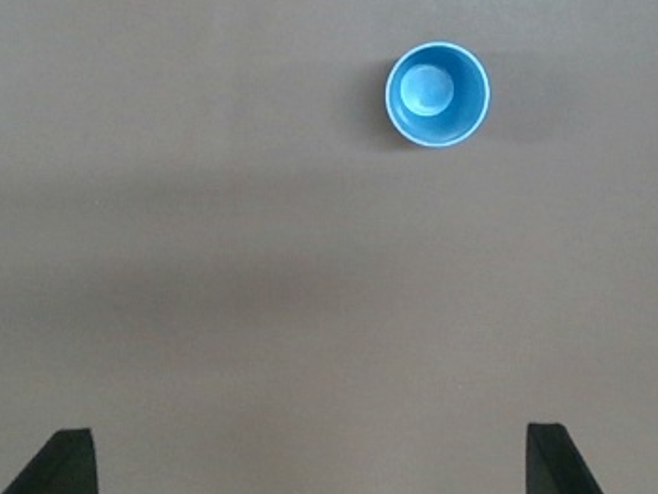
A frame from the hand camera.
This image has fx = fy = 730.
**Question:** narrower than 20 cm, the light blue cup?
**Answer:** yes

